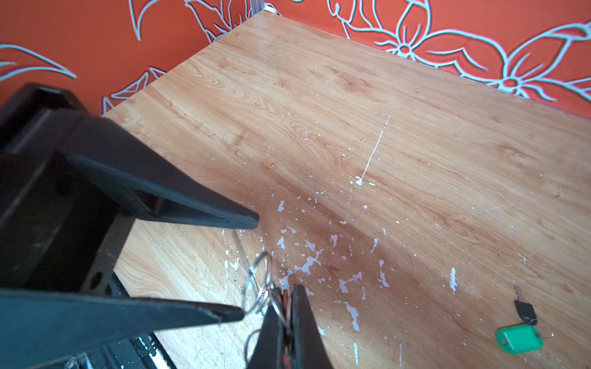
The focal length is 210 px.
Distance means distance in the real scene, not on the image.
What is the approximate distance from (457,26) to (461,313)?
20.63 inches

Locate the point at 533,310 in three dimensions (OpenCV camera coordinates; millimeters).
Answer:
(299, 149, 253)

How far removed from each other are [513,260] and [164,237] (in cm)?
51.2

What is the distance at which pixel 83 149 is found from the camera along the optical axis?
0.257ft

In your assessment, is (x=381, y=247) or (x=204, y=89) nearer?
(x=381, y=247)

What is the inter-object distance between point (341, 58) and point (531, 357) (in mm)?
588

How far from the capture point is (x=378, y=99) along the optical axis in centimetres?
45.4

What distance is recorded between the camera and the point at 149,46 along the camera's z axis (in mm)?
544

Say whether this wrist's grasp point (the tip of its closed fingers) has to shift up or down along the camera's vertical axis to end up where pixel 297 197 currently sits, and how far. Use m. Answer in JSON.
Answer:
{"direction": "up", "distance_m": 0.023}

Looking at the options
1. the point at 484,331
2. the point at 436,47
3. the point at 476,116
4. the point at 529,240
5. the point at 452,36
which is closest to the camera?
the point at 484,331

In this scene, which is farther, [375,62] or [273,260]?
[375,62]

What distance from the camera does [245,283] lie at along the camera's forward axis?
0.291 m

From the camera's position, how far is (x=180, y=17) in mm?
570

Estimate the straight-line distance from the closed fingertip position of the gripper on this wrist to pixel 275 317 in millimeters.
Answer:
22

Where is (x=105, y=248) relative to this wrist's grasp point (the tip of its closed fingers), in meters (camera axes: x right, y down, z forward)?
(-0.094, -0.018, 0.009)

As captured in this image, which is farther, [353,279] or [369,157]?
[369,157]

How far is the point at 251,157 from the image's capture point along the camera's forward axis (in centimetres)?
40.0

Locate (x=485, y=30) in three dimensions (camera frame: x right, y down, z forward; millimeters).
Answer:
(404, -287, 424)

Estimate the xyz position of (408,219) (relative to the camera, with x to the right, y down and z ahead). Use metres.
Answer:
(0.185, 0.056, 0.320)

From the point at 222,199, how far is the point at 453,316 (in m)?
0.321

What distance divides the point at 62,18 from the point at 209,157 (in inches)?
15.40

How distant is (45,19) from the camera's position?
39.4 centimetres

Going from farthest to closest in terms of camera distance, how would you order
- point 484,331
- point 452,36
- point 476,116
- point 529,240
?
point 452,36 → point 476,116 → point 529,240 → point 484,331

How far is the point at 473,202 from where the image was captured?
32.7 centimetres

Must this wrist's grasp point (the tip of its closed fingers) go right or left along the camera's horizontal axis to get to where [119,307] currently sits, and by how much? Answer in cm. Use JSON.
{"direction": "left", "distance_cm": 5.7}

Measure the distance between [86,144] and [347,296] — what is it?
0.970ft

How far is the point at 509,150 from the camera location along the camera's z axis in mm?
369
